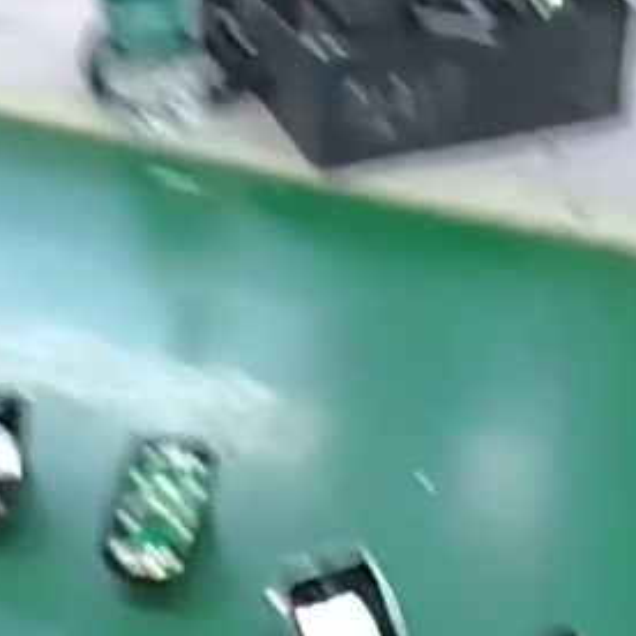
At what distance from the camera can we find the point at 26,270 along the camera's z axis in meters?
1.06

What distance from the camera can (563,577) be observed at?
1057 mm

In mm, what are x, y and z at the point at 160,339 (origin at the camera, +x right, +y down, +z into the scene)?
(-125, 17, 1083)

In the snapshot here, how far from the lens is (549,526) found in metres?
1.07

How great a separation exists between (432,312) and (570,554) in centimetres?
22.3

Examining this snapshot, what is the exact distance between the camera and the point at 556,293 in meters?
1.06

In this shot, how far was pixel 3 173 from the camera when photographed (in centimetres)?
105.2

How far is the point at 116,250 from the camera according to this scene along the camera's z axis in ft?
3.49

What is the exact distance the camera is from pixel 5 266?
1057 mm

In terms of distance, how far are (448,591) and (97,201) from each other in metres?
0.42

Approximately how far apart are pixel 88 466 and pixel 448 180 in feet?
1.14

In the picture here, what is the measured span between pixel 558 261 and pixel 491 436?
0.15 metres

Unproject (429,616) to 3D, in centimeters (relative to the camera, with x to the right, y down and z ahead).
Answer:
(9.2, 24.4, 110.1)

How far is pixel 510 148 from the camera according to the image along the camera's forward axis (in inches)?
37.46

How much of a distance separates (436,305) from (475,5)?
0.25 meters

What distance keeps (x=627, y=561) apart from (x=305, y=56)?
0.46 meters

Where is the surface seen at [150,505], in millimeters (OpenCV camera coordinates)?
(-78, 89, 643)

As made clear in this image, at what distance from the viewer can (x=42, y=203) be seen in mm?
1051

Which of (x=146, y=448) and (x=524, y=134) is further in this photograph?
(x=524, y=134)
